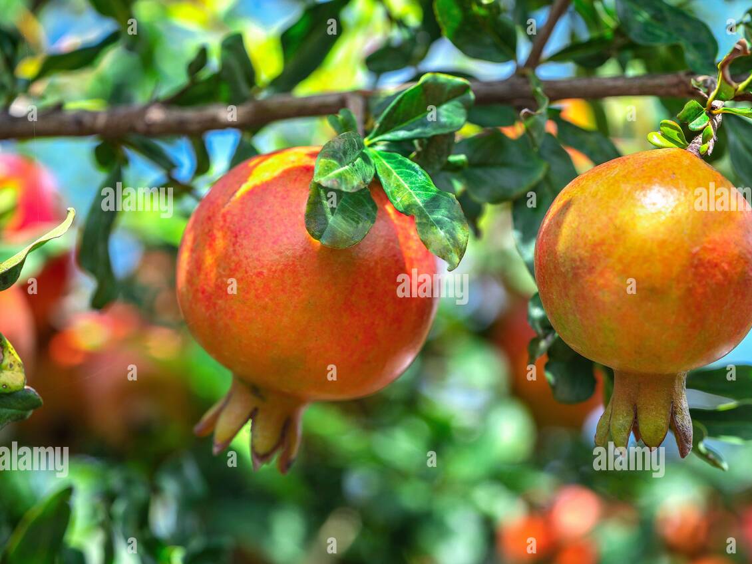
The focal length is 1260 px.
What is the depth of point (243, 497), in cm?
70.0
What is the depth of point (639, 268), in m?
0.337
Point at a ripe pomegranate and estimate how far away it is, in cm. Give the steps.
Position in the image: (294, 301)
Edges: (273, 153), (286, 469)
Apparent size = √((286 - 273)² + (469 - 153)²) = 316 px
Real size ≈ 9.7 cm
Depth = focal length · real size / apparent size = 1260 · 9.7 / 316 = 38.7 cm
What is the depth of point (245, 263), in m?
0.379
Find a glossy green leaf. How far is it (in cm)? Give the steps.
Position in the image: (98, 244)
Edges: (97, 308), (116, 166)
Apparent size = √((116 - 97)² + (308 - 166)²) = 143 px
Real size ≈ 5.6 cm
Depth = focal length · real size / apparent size = 1260 · 5.6 / 143 = 49.3 cm
